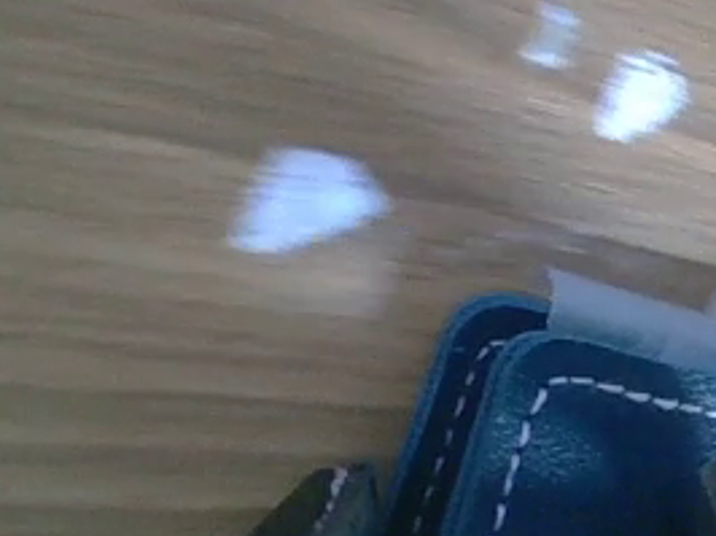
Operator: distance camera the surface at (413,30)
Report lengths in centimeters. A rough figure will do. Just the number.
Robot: 9
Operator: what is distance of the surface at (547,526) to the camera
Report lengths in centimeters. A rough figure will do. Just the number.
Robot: 9
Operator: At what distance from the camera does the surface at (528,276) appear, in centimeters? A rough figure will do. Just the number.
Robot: 10
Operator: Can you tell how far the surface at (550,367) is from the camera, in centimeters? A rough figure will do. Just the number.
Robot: 9
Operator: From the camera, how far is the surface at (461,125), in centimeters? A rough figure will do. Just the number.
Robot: 9
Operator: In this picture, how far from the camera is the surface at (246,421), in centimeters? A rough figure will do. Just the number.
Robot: 10
